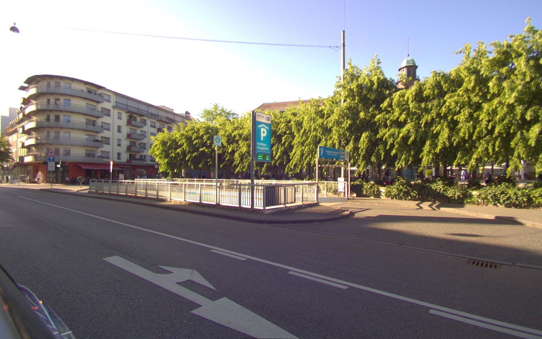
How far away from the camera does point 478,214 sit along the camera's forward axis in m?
10.4

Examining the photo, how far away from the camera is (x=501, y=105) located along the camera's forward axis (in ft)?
38.1

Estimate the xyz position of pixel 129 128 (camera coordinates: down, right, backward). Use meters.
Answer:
(-8.66, -30.50, -62.45)

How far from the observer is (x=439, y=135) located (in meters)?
14.0

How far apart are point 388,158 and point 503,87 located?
6.05 m

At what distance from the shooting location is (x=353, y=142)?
17.4 metres

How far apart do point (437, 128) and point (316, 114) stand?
8.82 m

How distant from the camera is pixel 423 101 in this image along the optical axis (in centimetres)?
1455

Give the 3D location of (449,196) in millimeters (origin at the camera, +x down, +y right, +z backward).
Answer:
(1341, 8971, -13810)

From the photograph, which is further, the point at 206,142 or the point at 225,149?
the point at 206,142

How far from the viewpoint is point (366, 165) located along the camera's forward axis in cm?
1708

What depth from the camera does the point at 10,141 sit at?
71.1 metres

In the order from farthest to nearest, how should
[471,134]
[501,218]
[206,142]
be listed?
[206,142], [471,134], [501,218]

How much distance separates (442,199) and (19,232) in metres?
16.8

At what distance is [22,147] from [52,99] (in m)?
12.9

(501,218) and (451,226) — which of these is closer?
(451,226)

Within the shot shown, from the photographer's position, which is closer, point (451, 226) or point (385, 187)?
point (451, 226)

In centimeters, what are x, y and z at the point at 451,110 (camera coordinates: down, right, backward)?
(-269, 882, -1347)

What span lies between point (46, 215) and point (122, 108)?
5641cm

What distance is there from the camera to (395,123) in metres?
15.5

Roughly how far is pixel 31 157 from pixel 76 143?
12.6 meters

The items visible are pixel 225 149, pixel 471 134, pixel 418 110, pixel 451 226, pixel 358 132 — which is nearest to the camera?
pixel 451 226

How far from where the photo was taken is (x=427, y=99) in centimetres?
1478
